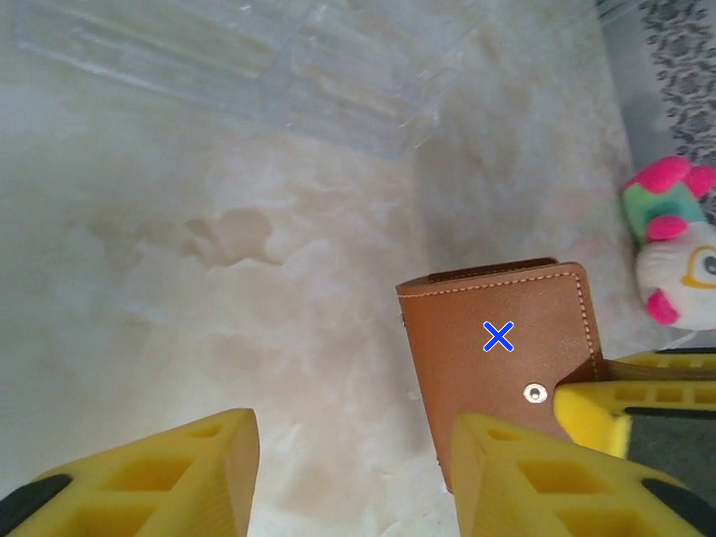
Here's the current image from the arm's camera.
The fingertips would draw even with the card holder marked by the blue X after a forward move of 82 millimeters.
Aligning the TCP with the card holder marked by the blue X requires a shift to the right.
